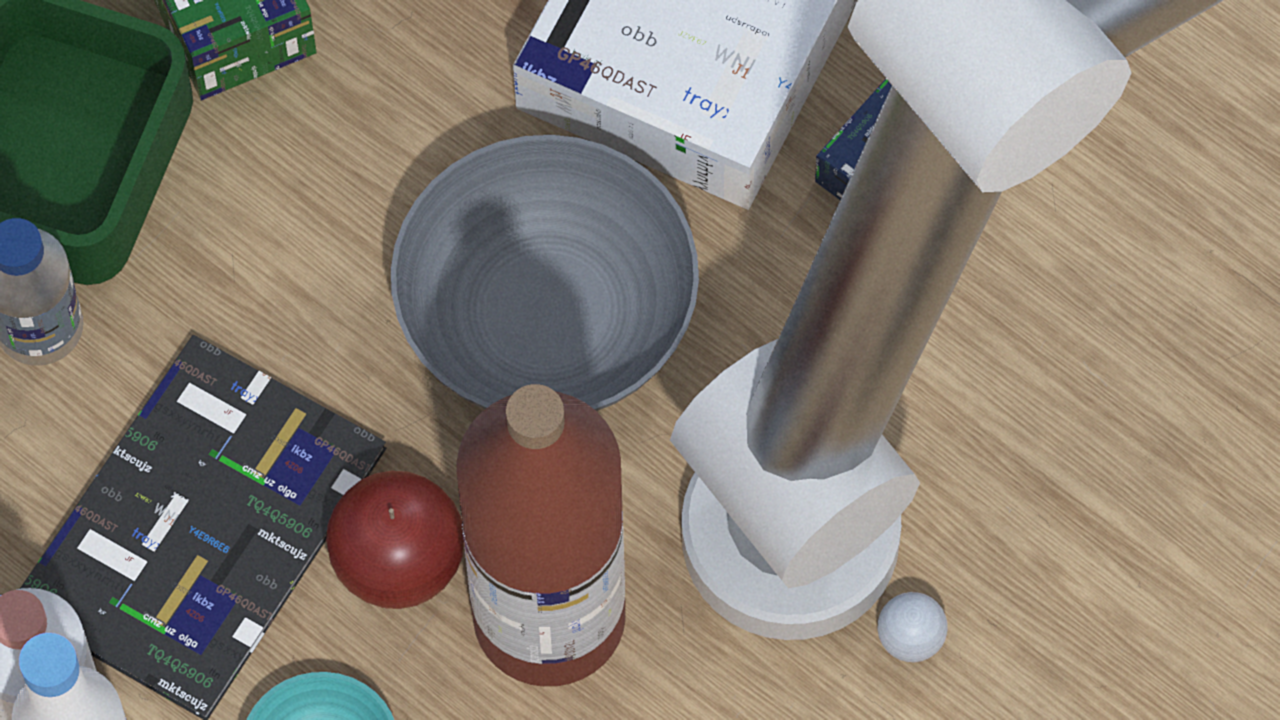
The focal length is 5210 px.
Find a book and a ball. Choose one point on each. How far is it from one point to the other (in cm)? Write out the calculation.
Book: pixel (202, 524), depth ≈ 300.1 cm
Ball: pixel (912, 627), depth ≈ 294.4 cm
Gap in the image plane ≈ 41.0 cm
Depth gap = 300.1 − 294.4 = 5.7 cm
Straight-line distance = √(gap in the image plane² + depth gap²) = √(41.0² + 5.7²) = 41.4 cm
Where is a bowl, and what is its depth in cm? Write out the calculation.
Position in the image: (544, 272)
Edge pixels: (391, 269), (698, 275)
Apparent size = √((698 − 391)² + (275 − 269)²) = 307 px
Physical size ≈ 17.8 cm
Depth = focal length × physical size ÷ apparent size = 5210 × 17.8 ÷ 307 = 302.1 cm
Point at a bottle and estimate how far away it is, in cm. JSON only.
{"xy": [36, 296], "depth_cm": 297.2}
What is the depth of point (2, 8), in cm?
308.4
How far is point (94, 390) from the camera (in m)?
3.046
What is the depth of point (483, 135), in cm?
310.7
